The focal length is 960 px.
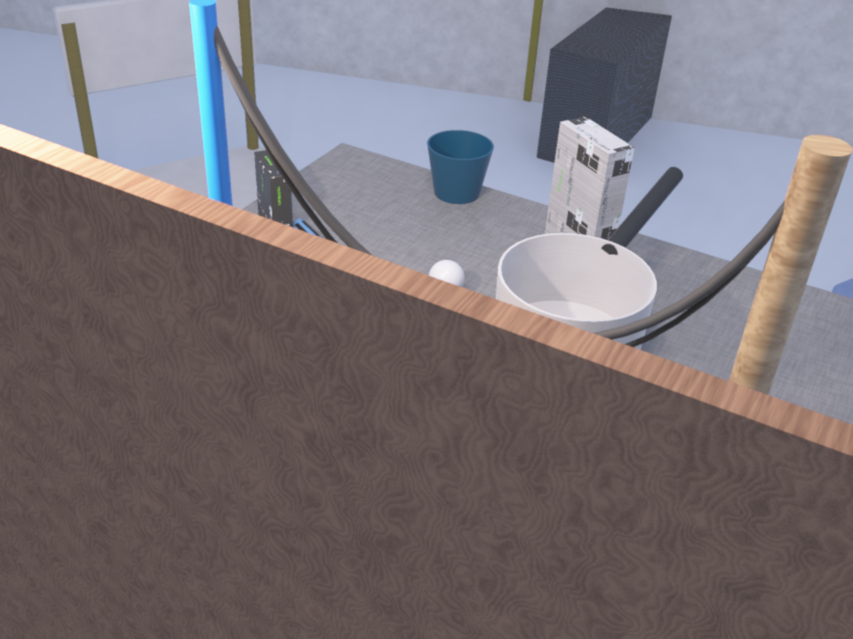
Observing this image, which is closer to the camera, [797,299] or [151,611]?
[797,299]

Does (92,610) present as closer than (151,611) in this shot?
No

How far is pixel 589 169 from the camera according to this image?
1148 millimetres

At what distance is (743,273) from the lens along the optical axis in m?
1.222

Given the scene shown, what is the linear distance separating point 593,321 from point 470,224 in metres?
0.370

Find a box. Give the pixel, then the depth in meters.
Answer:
(272,191), 1.184 meters

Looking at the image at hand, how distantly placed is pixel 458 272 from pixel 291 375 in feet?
1.970

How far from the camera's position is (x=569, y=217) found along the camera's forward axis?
3.972 feet

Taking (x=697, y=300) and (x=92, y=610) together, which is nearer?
(x=697, y=300)

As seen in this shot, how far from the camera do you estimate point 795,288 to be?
0.621 meters

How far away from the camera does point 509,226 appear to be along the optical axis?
128.8 cm

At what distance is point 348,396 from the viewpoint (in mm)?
528

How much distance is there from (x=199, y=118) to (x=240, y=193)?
4.867 feet

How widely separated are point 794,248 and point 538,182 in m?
2.653

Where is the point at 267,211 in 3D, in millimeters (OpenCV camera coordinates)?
(-204, -138, 1226)

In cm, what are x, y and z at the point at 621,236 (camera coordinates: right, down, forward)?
(22.3, -9.5, 109.3)

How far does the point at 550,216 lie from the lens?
124.6cm

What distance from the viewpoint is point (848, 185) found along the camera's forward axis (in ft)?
10.866
